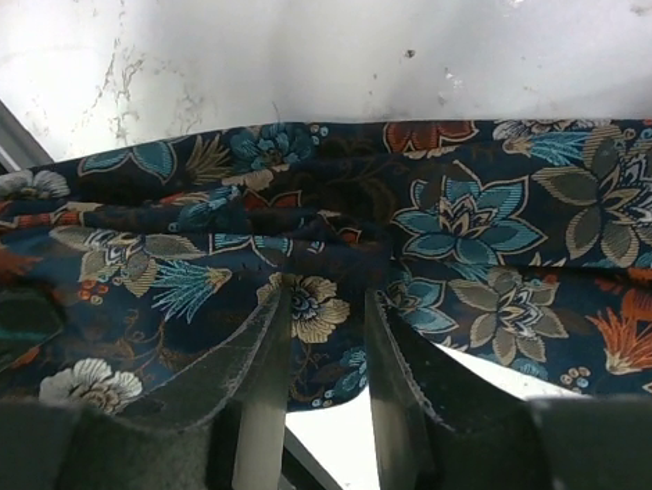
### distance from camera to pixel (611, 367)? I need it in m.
Somewhere near 0.129 m.

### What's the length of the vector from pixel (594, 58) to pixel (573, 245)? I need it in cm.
My estimate is 4.2 cm.

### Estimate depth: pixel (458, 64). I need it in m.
Roughly 0.135 m.

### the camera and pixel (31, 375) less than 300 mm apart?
yes

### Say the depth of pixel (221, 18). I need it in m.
The depth is 0.172 m.

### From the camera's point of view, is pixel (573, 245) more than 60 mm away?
yes

